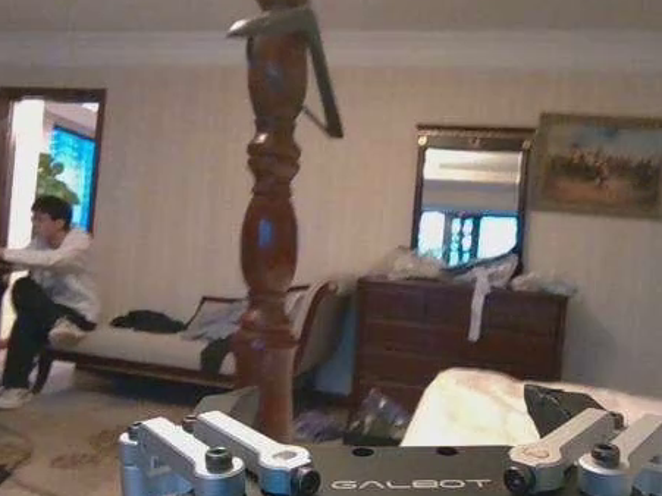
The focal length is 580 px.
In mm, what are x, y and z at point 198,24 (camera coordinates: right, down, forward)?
(-913, -1557, 4116)

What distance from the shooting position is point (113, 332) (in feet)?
11.826

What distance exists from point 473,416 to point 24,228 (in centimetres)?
447.3

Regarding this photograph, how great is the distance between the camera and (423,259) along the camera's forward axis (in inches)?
134.86

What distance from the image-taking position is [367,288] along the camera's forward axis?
3.386 m

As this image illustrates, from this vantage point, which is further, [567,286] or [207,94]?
[207,94]

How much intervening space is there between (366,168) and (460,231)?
76.5 cm

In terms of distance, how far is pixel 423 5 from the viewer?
3446 mm

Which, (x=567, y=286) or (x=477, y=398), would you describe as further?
(x=567, y=286)

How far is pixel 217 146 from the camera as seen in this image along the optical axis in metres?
4.227

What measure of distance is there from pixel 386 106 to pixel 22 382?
278.5 centimetres

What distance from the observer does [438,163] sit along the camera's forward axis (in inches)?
148.17

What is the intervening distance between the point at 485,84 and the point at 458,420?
298.2 cm

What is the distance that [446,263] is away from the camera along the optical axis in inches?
133.78

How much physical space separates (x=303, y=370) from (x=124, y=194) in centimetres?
209.4

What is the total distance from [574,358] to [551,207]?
96.5cm

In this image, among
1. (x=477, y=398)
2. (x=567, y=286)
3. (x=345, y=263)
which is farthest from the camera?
(x=345, y=263)

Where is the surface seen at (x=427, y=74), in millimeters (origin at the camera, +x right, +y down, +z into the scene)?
(648, -1155, 3845)

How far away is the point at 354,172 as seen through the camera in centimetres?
394.5

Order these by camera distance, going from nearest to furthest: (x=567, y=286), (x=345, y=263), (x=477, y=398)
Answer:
(x=477, y=398), (x=567, y=286), (x=345, y=263)

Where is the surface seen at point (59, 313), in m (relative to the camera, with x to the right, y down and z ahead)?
(-1.608, 0.390, 3.506)

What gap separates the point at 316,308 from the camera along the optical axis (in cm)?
319.2

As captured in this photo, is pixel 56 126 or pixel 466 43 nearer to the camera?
pixel 466 43
